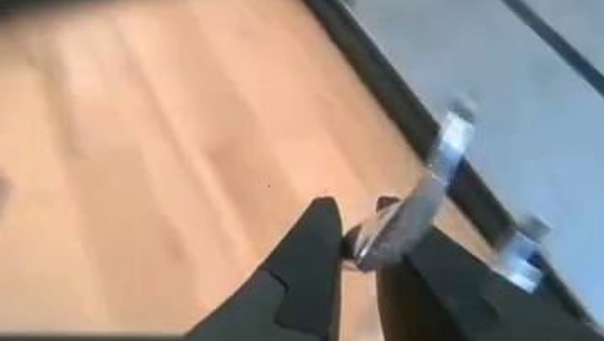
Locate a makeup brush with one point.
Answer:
[420,201]

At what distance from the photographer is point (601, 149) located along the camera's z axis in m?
1.56

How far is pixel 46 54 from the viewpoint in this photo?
18.42 inches

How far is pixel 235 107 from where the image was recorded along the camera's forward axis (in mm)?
462

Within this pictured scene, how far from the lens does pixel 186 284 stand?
14.38 inches

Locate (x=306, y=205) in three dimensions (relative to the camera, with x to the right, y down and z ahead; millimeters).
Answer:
(3, 25, 415)

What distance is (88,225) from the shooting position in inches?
14.97

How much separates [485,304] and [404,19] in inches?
70.60

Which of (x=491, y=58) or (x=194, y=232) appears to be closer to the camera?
(x=194, y=232)

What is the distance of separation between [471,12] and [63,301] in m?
1.76

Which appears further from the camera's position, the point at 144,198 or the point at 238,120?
the point at 238,120

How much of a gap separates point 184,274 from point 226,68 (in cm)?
20.0

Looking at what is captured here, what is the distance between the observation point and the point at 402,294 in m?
0.08

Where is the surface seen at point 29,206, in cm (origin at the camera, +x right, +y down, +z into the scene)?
(-19.0, 2.5, 38.2)

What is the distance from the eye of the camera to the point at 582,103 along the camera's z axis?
164.8cm

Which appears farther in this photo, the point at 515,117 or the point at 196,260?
the point at 515,117

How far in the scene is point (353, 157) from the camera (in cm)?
44.8

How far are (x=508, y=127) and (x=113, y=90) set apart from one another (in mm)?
1336
